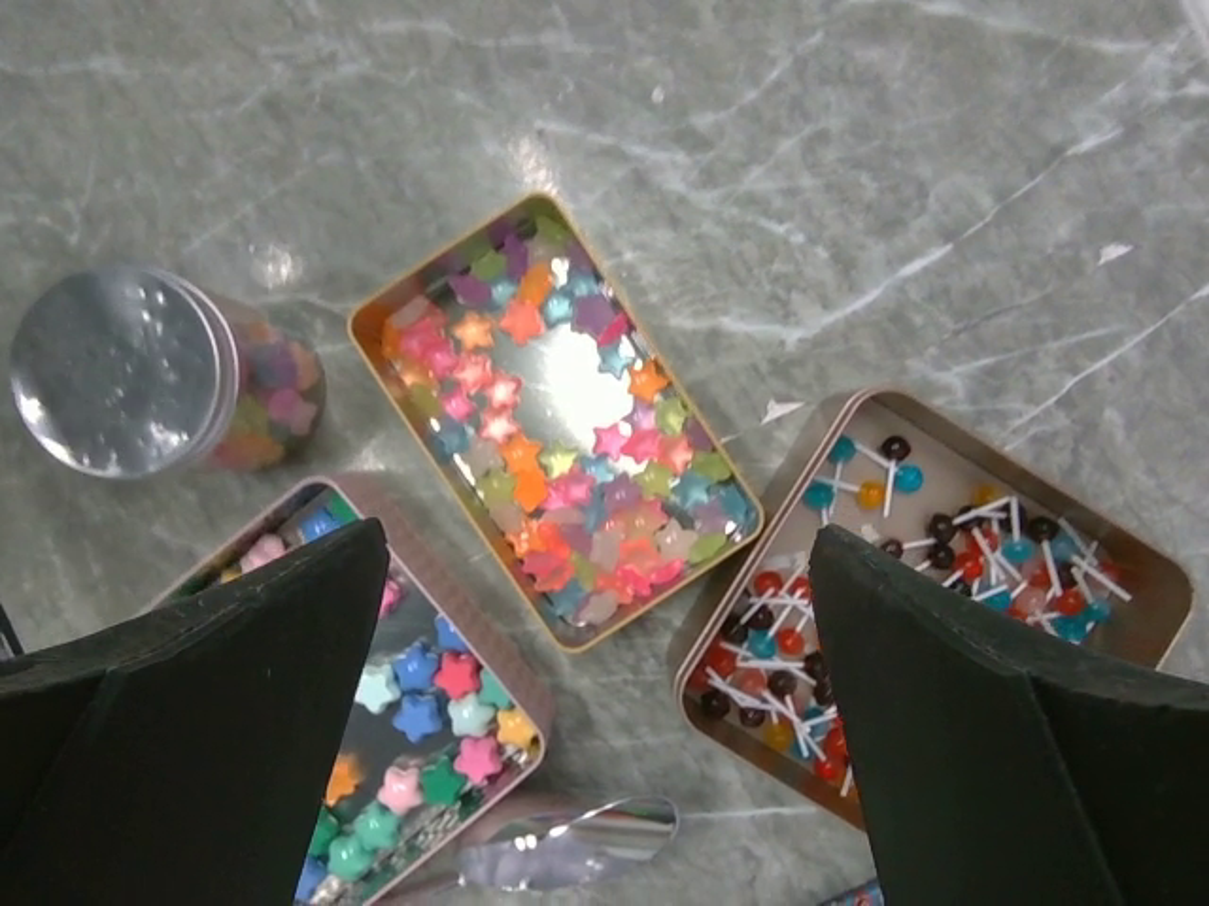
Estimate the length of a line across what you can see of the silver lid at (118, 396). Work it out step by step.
Actual span ≈ 8.2 cm
Opposite edges: (118, 267), (118, 476)
Span in the image = 476 - 267 = 209 px
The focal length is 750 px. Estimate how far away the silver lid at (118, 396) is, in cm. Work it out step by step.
Distance from the camera = focal length * actual span / span in the image = 750 * 8.2 / 209 = 29.4 cm
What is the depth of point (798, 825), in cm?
39.1
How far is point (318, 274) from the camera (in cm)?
38.9
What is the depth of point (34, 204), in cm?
38.9
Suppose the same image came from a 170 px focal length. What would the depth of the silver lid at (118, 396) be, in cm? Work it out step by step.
Distance from the camera = focal length * actual span / span in the image = 170 * 8.2 / 209 = 6.7 cm
